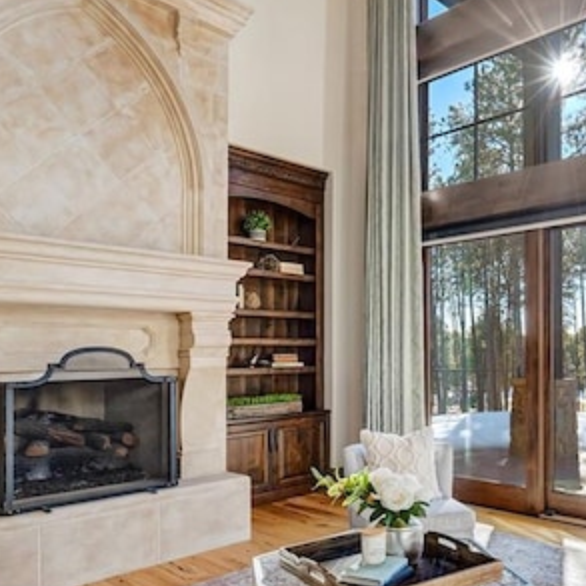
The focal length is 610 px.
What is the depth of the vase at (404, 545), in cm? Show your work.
Opposite edges: (412, 522), (411, 564)
Physical span: about 15.3 cm
Span in the image = sqrt((412 - 411)^2 + (564 - 522)^2) = 42 px
Depth = focal length * physical span / span in the image = 610 * 15.3 / 42 = 222.2 cm
